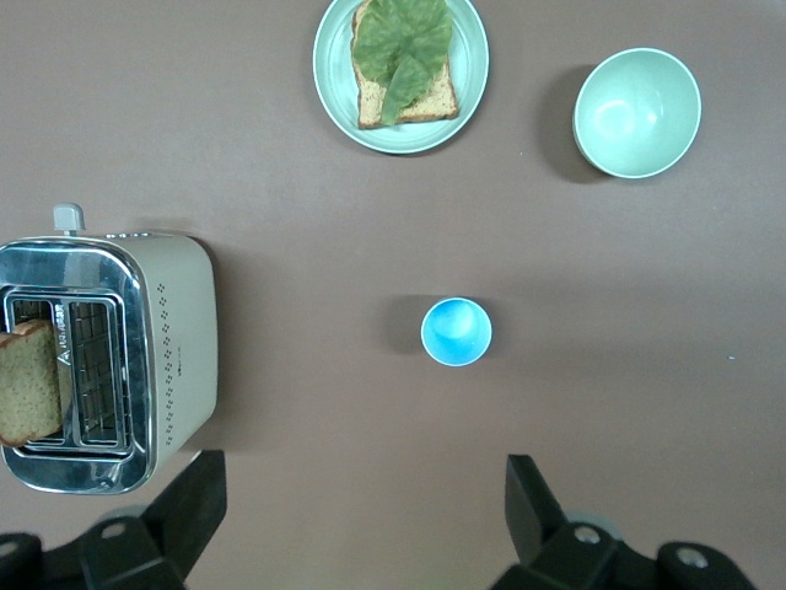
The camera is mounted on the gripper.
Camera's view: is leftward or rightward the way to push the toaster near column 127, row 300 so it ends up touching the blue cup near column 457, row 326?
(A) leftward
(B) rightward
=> B
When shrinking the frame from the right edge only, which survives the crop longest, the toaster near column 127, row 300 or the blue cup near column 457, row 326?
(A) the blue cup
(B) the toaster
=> B
